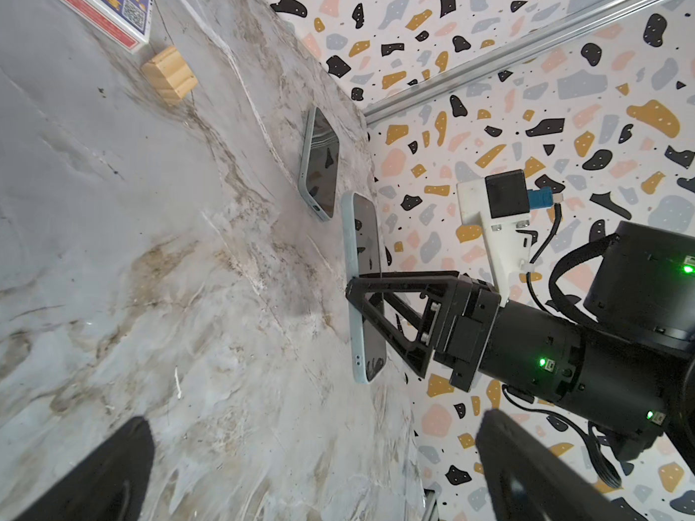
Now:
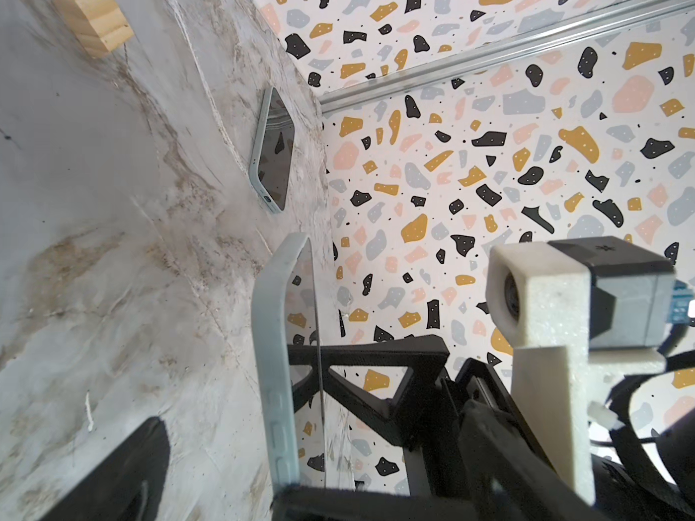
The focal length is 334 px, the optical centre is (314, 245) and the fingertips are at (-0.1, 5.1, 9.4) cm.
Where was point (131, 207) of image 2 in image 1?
[202, 220]
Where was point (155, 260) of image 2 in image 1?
[222, 263]
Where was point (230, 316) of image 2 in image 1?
[287, 313]
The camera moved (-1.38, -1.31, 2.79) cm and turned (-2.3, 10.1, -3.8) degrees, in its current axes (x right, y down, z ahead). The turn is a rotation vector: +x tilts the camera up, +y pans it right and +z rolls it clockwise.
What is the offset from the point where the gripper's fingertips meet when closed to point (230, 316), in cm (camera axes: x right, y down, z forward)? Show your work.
Match in image 1: (287, 313)
Lens distortion: small
Without the rotation = (287, 313) rotated by (2.3, -10.1, 3.8) degrees = (223, 297)
Disparity in y = 297 - 316 = -19 px
Pixels from centre = 297 - 245 = 52 px
Depth = (focal length * move down - pixels from centre * move ahead) / disparity = (334 * (-1.31) - 52 * 2.79) / (-19) = (-437.54 - 145.08) / (-19) = -582.62 / (-19) = 30.7 cm
Right of the camera ~ -7.7 cm
Down from the camera ~ 6.1 cm
Offset = (right, down, depth) - fingertips = (-7.7, 6.1, 30.7) - (-0.1, 5.1, 9.4) = (-7.6, 1.0, 21.3) cm
Would closing now pinch that exact spot? no
